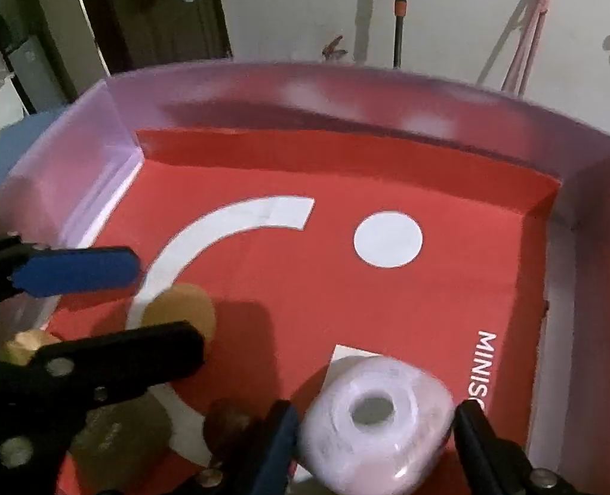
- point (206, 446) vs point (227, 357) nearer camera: Point (206, 446)
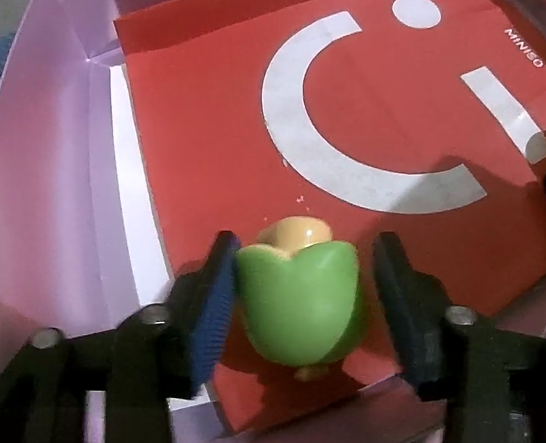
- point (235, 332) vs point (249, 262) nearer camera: Point (249, 262)
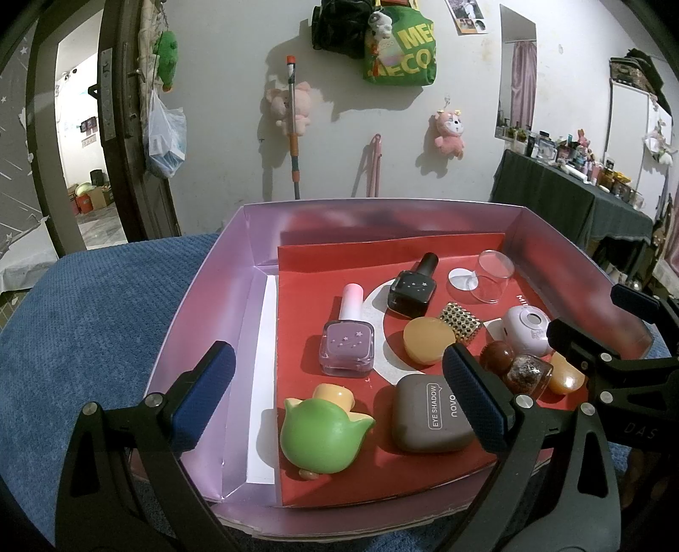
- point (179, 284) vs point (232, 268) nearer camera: Point (232, 268)
